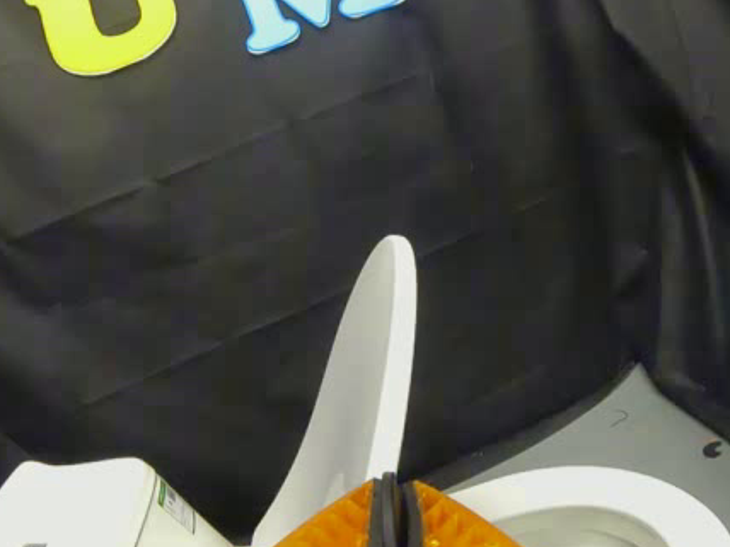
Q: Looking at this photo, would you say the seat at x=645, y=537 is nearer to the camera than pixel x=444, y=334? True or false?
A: true
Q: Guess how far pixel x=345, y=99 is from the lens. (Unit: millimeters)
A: 1107
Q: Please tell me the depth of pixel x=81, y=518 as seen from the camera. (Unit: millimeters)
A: 401
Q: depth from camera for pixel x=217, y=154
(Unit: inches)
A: 42.0
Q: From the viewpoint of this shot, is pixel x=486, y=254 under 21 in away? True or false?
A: false
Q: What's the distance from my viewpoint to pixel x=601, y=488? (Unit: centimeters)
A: 45.9
